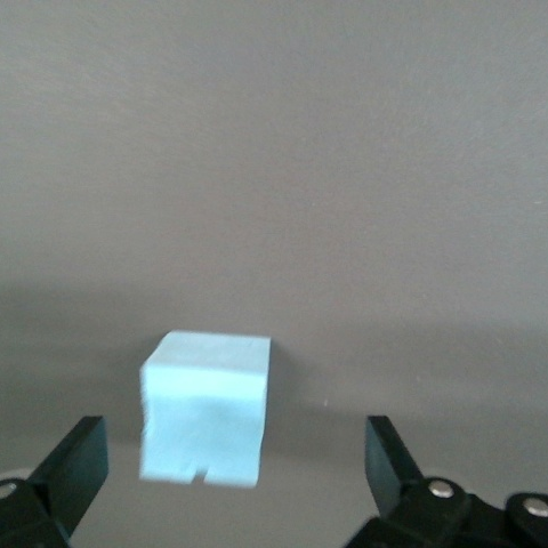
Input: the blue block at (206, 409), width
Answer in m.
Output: 0.062
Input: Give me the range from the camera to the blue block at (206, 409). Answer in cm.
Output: 21.7
